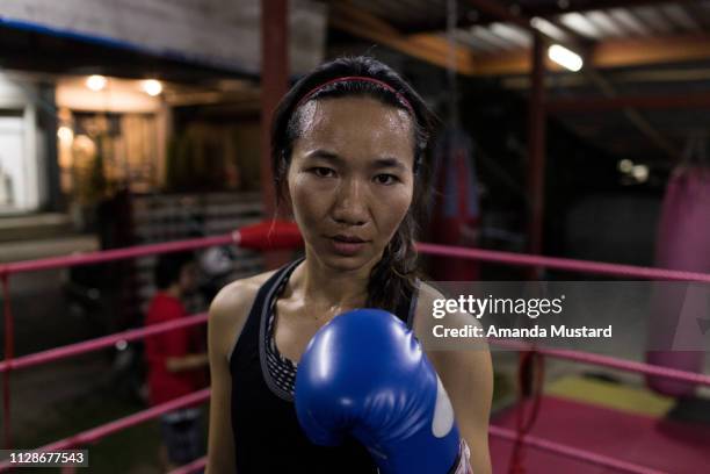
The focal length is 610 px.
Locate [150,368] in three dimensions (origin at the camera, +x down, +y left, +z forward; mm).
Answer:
(611, 950, 2834)

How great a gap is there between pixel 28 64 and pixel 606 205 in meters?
9.38

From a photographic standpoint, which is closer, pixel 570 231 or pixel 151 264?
pixel 151 264

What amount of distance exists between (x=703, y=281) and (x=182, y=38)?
269 cm

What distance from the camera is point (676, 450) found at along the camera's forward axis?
3.30m

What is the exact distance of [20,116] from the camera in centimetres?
341

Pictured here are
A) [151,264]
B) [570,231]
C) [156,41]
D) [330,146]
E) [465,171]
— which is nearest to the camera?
[330,146]

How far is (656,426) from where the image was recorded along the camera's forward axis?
11.8ft

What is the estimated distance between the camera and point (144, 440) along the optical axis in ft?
11.9

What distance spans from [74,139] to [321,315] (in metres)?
3.33

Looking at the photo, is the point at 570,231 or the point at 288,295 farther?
the point at 570,231

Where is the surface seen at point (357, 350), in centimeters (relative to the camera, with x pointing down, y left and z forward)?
(15, 0, 80)

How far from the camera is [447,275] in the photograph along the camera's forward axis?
475 centimetres

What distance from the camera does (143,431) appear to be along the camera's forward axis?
3.76m

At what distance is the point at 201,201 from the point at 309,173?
5194mm

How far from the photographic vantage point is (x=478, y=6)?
3.60 metres

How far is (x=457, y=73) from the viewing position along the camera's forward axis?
22.8 feet

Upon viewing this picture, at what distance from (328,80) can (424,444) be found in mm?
551

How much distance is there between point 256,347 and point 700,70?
672 cm

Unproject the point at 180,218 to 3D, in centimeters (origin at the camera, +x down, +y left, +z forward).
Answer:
(-17, 166, 579)

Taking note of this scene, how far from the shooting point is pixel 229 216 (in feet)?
21.2

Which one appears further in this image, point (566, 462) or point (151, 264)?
point (151, 264)

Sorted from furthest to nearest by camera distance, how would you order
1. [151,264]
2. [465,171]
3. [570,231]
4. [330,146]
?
1. [570,231]
2. [151,264]
3. [465,171]
4. [330,146]
